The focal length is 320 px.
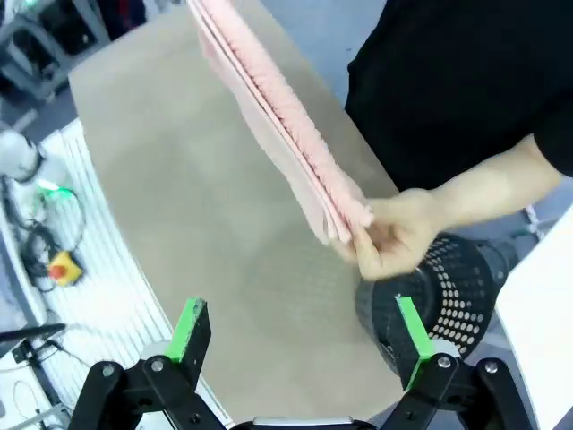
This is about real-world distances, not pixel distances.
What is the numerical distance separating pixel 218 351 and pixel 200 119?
0.532 meters

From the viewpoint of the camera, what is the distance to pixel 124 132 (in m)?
0.718

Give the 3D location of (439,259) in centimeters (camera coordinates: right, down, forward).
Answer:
(30.6, 7.9, 60.9)

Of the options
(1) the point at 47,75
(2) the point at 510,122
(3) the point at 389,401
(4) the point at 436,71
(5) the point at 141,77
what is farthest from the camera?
(1) the point at 47,75

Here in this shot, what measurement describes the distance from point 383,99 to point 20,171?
3.013 ft

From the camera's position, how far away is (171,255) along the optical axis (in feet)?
2.228

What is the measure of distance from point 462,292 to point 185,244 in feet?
1.940

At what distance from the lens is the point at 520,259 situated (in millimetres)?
1633

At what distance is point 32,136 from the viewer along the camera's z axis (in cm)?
170.5

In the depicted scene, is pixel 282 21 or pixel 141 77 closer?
pixel 141 77

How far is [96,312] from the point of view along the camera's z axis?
0.784 m

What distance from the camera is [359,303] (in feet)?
2.056

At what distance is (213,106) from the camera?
0.736 metres

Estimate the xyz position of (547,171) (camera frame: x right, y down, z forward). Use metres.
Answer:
(0.406, -0.076, 0.389)

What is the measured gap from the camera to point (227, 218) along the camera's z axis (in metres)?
0.696

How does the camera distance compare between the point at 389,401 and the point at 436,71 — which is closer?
the point at 436,71

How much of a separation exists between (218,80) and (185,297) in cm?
52.6

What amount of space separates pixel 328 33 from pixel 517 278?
1.770 m

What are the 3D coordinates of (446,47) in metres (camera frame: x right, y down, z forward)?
(0.247, -0.272, 0.416)

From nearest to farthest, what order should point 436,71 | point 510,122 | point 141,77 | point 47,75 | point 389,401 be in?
point 510,122
point 436,71
point 389,401
point 141,77
point 47,75

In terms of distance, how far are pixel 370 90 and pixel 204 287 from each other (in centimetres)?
56.2

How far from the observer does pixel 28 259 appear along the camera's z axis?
76.8 centimetres

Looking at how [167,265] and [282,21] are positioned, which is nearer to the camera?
[167,265]
